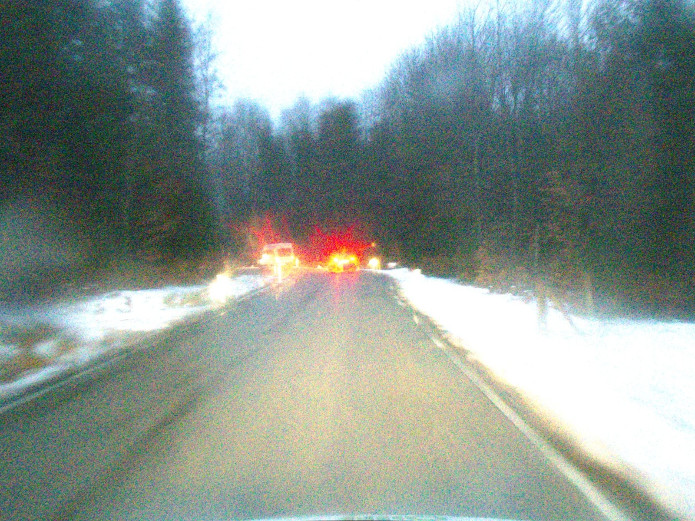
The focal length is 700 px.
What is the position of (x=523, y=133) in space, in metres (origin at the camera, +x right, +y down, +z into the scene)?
(8.33, -5.74, 33.00)

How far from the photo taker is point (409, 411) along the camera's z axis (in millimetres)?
6804

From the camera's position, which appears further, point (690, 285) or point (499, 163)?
point (499, 163)

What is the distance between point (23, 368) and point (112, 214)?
20.3m

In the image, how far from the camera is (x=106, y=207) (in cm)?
3027

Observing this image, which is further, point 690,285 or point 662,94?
point 662,94

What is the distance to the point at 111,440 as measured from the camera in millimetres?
6018

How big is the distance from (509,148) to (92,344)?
18.6 m

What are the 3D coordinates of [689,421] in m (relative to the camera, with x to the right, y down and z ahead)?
(3.40, 1.53, 6.95)

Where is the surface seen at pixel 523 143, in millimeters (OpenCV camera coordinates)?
(7015, -4451, 27877)

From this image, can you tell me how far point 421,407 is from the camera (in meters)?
7.01

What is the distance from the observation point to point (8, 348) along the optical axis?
11976 millimetres

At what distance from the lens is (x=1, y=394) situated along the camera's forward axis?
929cm

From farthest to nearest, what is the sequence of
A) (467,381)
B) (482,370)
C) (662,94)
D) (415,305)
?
(662,94)
(415,305)
(482,370)
(467,381)

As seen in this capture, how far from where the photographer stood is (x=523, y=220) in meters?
33.1

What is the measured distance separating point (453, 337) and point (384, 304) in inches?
340

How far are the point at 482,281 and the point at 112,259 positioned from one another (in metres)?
16.7

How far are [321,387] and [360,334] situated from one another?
5.44 metres

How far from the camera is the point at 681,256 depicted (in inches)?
1018

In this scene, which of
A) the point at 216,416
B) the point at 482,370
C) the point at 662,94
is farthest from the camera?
the point at 662,94

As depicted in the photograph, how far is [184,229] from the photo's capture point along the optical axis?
41089mm

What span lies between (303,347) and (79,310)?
11.6m

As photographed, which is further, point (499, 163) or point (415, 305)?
point (499, 163)
